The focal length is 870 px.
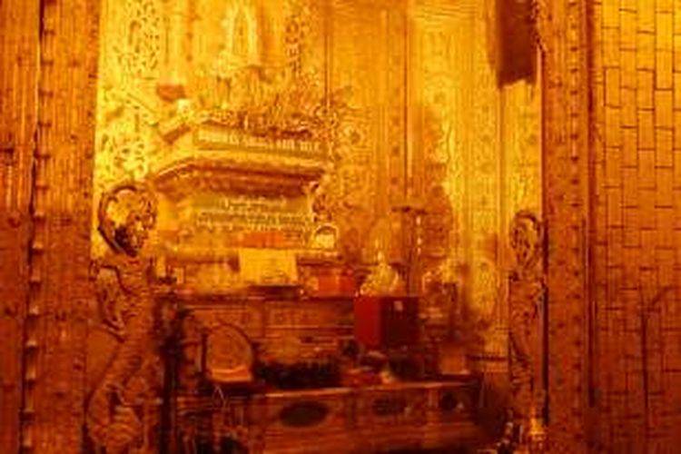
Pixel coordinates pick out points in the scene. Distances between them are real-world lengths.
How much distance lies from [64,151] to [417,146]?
6015mm

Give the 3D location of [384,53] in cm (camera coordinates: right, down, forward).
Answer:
(47, -184, 917)

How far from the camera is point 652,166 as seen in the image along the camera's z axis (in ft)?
15.8

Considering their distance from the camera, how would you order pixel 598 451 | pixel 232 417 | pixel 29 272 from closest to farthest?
pixel 29 272, pixel 598 451, pixel 232 417

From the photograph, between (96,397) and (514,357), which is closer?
(96,397)

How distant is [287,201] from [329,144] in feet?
2.54

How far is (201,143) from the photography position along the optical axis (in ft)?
25.2

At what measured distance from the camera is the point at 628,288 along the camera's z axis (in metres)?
4.70

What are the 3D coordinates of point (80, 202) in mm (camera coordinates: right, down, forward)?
(-1037, -100, 3457)

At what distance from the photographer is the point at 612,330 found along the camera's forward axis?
15.2 ft

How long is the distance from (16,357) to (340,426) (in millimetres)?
3533

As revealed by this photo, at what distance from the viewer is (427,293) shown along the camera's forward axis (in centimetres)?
869

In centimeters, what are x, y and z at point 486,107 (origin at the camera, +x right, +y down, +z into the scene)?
(146, -120, 868)

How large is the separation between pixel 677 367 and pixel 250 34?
5.35m

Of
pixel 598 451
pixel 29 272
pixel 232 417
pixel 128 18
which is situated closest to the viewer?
pixel 29 272

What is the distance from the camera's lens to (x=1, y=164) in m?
3.31

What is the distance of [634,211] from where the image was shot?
475 centimetres

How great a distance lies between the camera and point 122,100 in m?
8.16

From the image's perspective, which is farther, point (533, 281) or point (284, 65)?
point (284, 65)

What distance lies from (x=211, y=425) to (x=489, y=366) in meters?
2.83

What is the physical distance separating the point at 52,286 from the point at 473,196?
597 cm

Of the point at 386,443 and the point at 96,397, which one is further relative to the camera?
the point at 386,443

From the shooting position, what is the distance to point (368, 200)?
898cm
